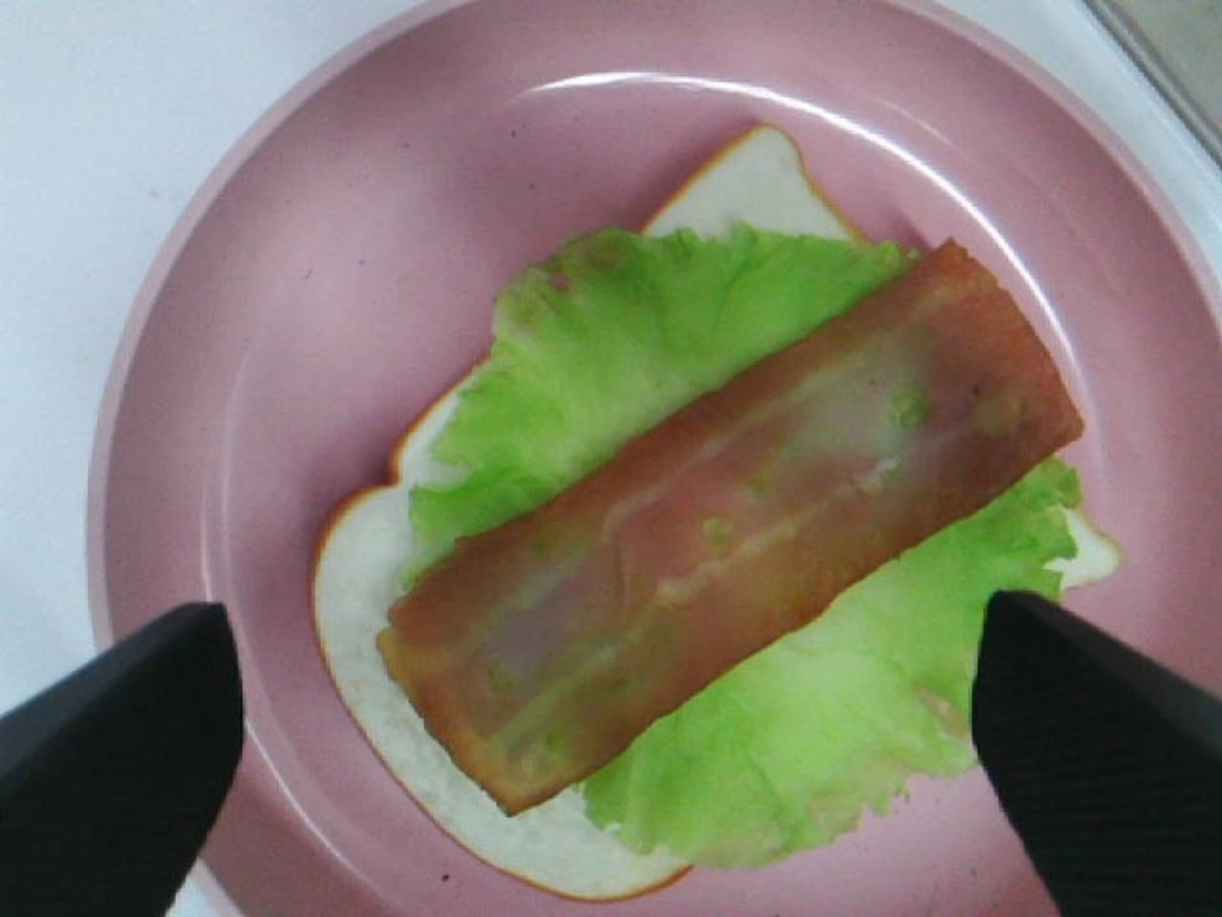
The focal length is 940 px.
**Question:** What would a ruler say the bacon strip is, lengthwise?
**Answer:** 12.2 cm

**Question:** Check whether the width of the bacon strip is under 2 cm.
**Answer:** no

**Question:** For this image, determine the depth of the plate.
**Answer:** 18.9 cm

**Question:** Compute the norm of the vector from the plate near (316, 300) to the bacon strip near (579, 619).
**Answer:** 8.6 cm

